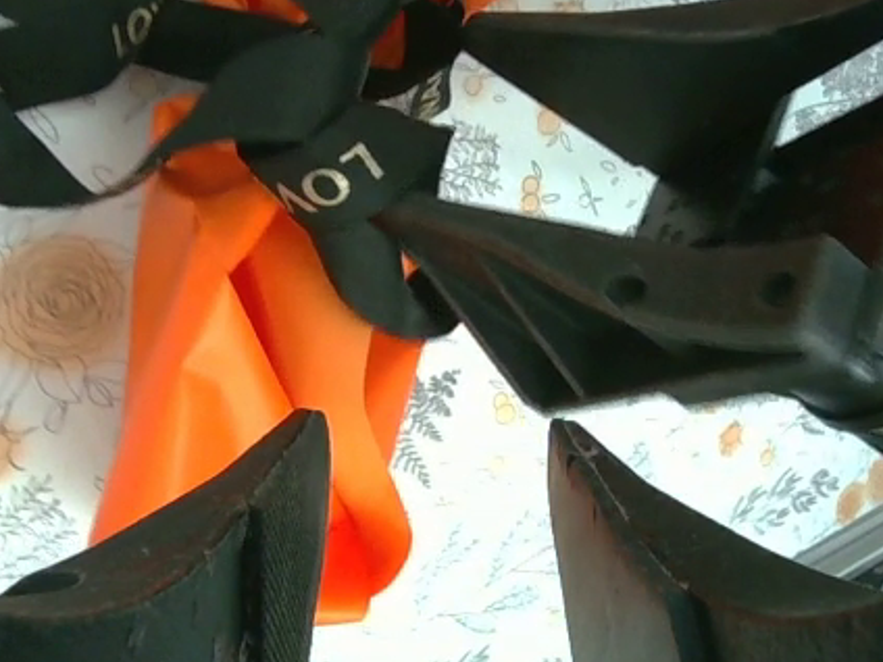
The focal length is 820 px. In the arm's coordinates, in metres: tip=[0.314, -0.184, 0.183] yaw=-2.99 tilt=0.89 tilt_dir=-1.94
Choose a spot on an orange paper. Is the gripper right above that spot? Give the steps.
Orange paper: at (244, 338)
Where the gripper would land: (281, 366)
Gap right in the picture ≈ -0.012 m
Gap up in the picture ≈ 0.009 m
Picture right, in the arm's axes = (cos(yaw), sin(yaw)) = (cos(-2.99), sin(-2.99)) = (-0.989, -0.151)
Picture up, in the arm's axes = (-sin(yaw), cos(yaw)) = (0.151, -0.989)
Move = gap right × picture right + gap up × picture up = -0.012 × (-0.989, -0.151) + 0.009 × (0.151, -0.989) = (0.013, -0.007) m
Target = tip + move = (0.314, -0.184) + (0.013, -0.007) = (0.327, -0.191) m
Length of the move = √(0.013² + (-0.007)²) = 0.015 m
Lined up (within 0.02 m)? 0.015 < 0.02, so yes
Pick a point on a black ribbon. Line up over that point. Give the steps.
Black ribbon: at (292, 92)
Where the gripper would land: (281, 366)
Gap right in the picture ≈ -0.003 m
Gap up in the picture ≈ 0.068 m
Picture right, in the arm's axes = (cos(yaw), sin(yaw)) = (cos(-2.99), sin(-2.99)) = (-0.989, -0.151)
Picture up, in the arm's axes = (-sin(yaw), cos(yaw)) = (0.151, -0.989)
Move = gap right × picture right + gap up × picture up = -0.003 × (-0.989, -0.151) + 0.068 × (0.151, -0.989) = (0.013, -0.067) m
Target = tip + move = (0.314, -0.184) + (0.013, -0.067) = (0.327, -0.251) m
Length of the move = √(0.013² + (-0.067)²) = 0.068 m
Lined up before the move (within 0.02 m)? 0.068 ≥ 0.02, so no
